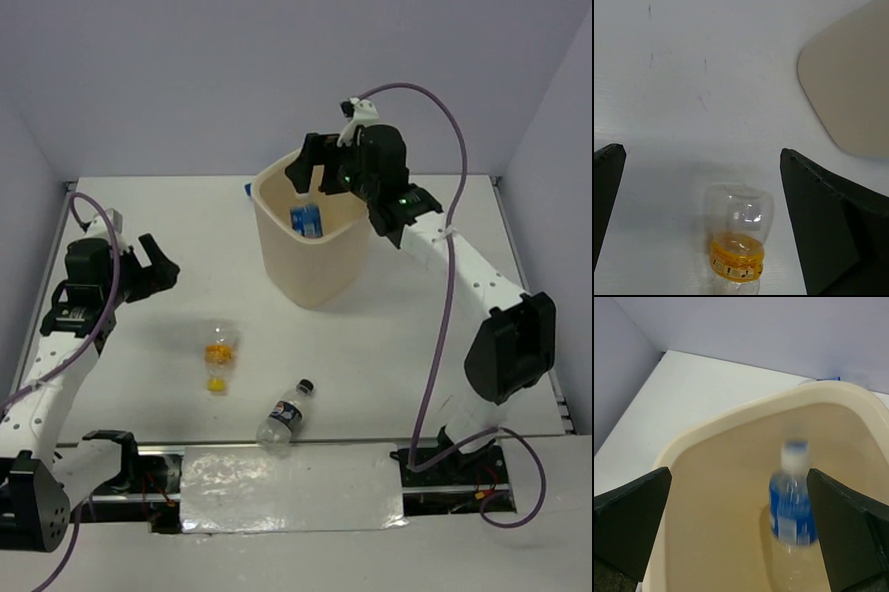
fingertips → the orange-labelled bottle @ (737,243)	8in
